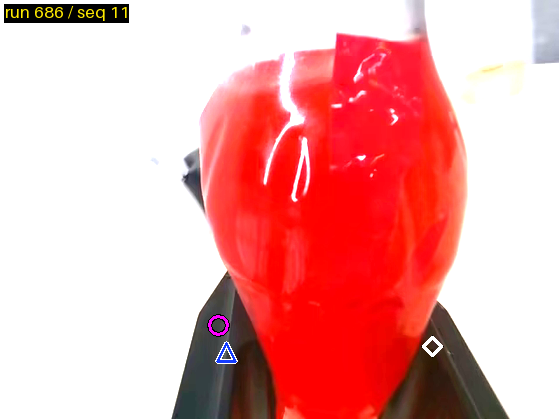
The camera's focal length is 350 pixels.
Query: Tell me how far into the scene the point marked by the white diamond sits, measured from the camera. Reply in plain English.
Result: I'd estimate 6.5 centimeters.
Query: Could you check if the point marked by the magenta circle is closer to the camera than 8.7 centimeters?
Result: Yes.
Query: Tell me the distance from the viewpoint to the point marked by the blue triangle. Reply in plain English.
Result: Depth: 5.9 centimeters.
